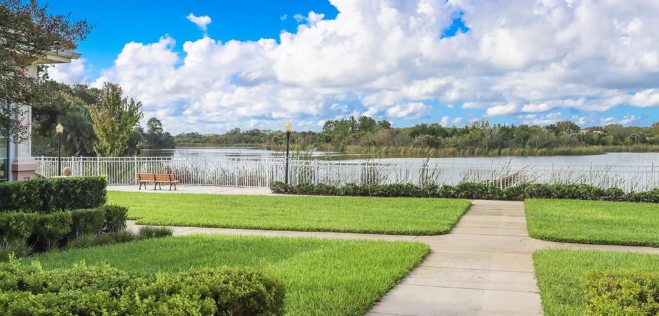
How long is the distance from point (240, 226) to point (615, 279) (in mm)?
7641

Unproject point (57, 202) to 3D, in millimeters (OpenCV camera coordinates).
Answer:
(-4944, 807, 10297)

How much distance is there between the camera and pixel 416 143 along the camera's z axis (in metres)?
31.3

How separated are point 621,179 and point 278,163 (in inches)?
452

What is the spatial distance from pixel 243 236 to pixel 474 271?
4105 mm

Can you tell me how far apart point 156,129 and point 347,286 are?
49.1 m

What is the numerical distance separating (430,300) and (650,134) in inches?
992

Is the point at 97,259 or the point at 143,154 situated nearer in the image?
the point at 97,259

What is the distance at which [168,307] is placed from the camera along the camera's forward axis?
336 cm

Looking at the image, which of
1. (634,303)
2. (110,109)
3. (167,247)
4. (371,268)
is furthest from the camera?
(110,109)

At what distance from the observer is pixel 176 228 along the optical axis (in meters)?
10.9

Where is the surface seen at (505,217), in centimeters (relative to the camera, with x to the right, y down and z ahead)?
(394, 134, 1267)

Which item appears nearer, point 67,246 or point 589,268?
point 589,268

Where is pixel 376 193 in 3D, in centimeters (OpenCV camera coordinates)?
(150, 112, 1797)

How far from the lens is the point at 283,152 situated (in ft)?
75.6

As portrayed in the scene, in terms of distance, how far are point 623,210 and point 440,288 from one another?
30.9 ft

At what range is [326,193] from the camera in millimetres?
18688

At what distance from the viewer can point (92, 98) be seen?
2080 inches

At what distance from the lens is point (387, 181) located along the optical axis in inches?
750

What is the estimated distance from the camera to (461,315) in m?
5.14

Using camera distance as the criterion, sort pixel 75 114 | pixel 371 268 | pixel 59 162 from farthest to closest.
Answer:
pixel 75 114
pixel 59 162
pixel 371 268

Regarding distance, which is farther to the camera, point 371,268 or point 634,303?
point 371,268

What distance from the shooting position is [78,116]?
40.2m
